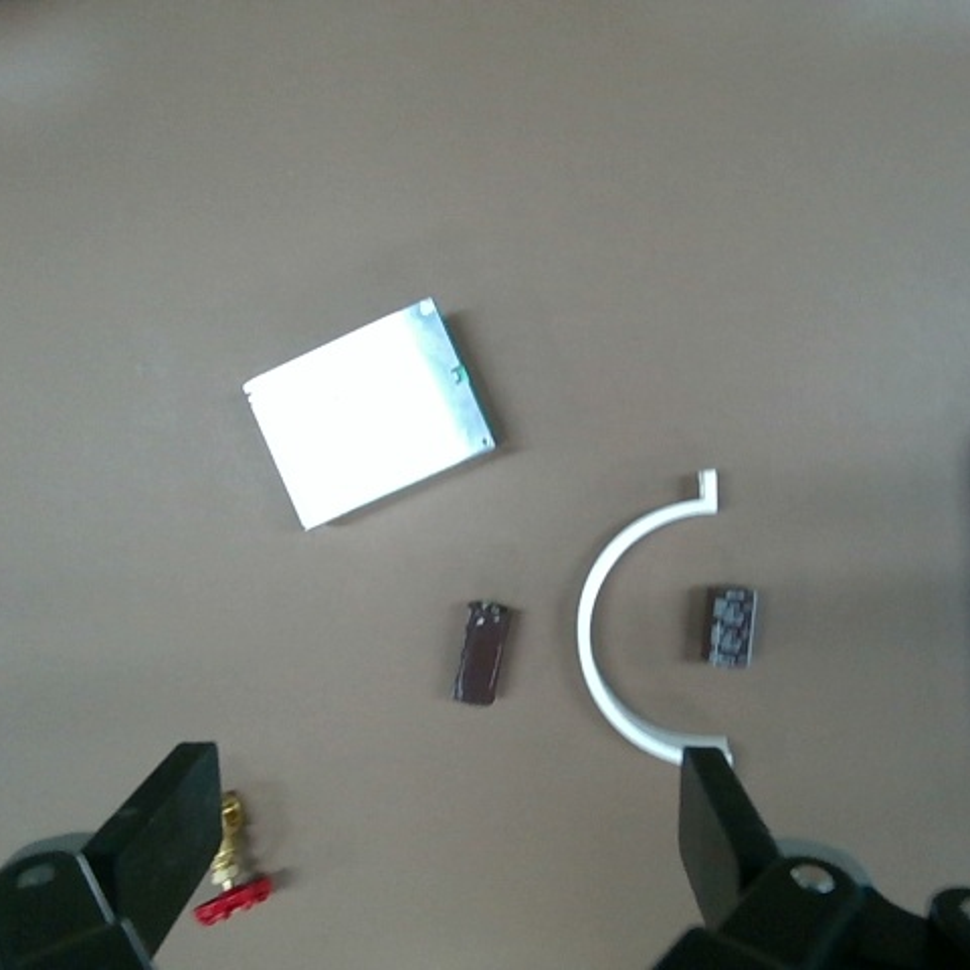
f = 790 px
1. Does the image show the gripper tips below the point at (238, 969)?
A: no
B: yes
A
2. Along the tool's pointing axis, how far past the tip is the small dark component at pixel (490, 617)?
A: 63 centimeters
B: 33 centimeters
B
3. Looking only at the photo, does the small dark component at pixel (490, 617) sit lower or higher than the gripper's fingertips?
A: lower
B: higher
B
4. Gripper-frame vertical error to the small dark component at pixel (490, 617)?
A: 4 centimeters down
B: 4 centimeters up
A
